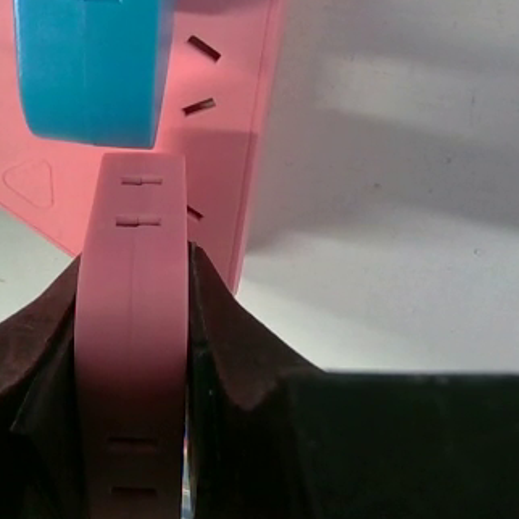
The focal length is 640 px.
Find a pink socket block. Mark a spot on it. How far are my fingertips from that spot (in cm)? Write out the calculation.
Where the fingertips would meet: pixel (144, 261), depth ≈ 14.9 cm
Pink socket block: pixel (131, 297), depth ≈ 9.1 cm
Forward = object depth − fingertip depth = 9.1 − 14.9 = -5.8 cm
Right of the fingertips ≈ 0.0 cm
Down from the fingertips ≈ -0.2 cm
Straight-line distance = √(forward² + right² + down²) = √((-5.8)² + 0.0² + (-0.2)²) = 5.8 cm
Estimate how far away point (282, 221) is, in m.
0.184
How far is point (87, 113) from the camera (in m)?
0.108
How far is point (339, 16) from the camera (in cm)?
14.8
